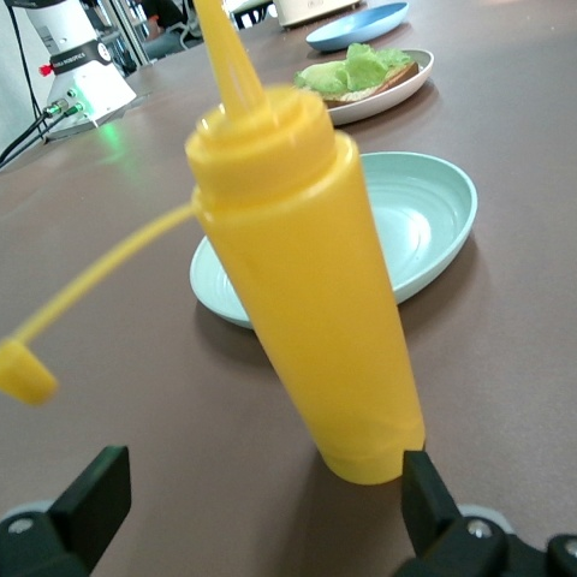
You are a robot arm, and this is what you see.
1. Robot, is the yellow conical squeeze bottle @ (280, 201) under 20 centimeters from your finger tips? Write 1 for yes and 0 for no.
1
